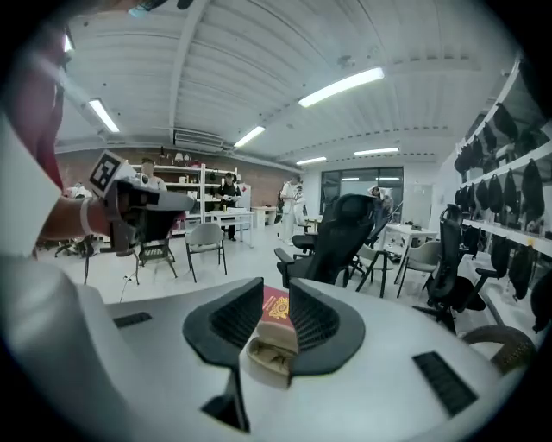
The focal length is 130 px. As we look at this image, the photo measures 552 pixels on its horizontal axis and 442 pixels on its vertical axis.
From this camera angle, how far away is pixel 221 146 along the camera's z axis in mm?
3425

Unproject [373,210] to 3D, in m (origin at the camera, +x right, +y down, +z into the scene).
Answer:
(0.562, -0.032, 0.632)

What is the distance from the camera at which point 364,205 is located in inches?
25.22

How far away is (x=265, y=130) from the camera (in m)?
3.051

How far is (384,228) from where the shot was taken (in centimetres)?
171.8

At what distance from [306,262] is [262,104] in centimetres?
274.9

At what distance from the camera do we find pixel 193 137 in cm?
282.5

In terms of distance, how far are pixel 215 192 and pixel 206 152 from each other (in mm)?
1446

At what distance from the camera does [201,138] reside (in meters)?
2.956

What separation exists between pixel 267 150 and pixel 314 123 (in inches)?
88.89

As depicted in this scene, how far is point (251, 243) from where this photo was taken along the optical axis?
9.420ft

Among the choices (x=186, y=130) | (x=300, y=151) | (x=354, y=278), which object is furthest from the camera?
(x=300, y=151)

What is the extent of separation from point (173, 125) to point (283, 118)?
2444mm

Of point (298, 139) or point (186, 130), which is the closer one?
point (186, 130)

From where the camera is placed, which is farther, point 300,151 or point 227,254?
point 300,151

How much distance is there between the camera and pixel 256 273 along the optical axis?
6.108 feet

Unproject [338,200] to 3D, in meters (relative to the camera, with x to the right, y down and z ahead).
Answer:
(0.346, -0.082, 0.661)

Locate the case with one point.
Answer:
(269, 353)
